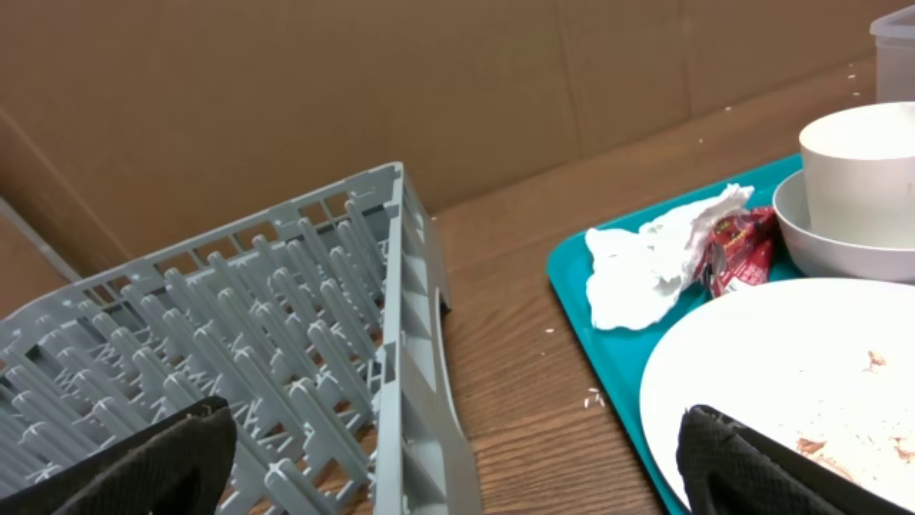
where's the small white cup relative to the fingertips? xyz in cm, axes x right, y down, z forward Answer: (23.8, -10.3, 17.6)
